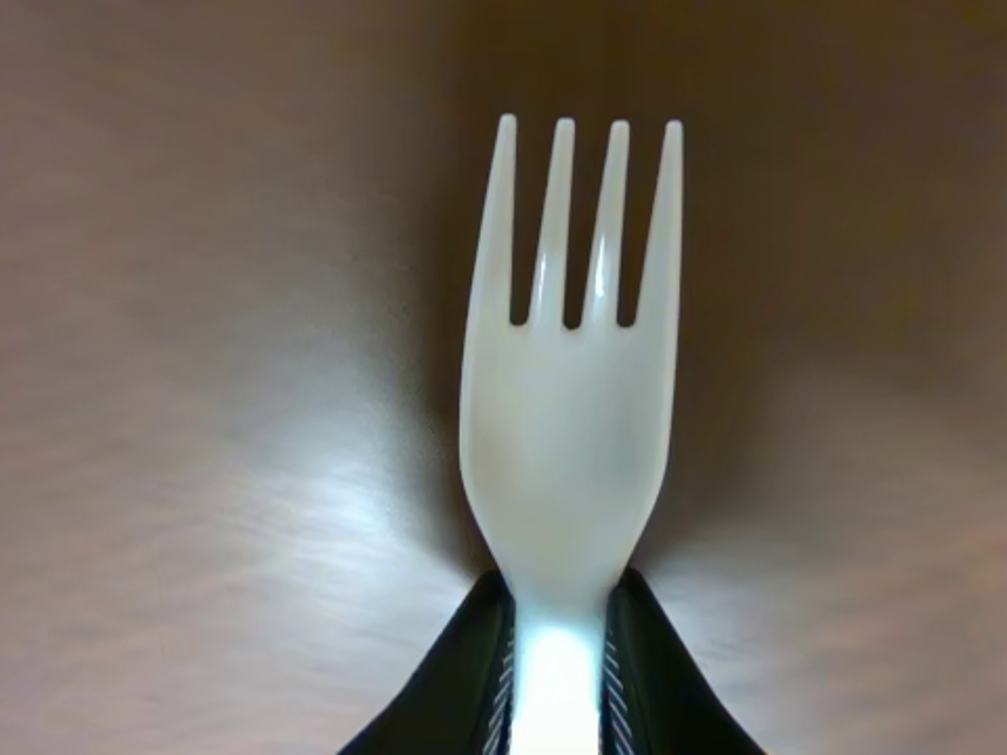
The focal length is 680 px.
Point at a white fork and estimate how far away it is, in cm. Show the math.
Pixel: (567, 389)
Endpoints: (461, 428), (668, 442)
Size in the image = sqrt((668 - 461)^2 + (442 - 428)^2) = 207 px
Real size: about 2.7 cm
Depth = focal length * real size / size in the image = 680 * 2.7 / 207 = 8.9 cm
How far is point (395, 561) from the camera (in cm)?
9.9
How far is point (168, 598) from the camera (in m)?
0.103
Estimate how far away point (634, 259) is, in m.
0.082
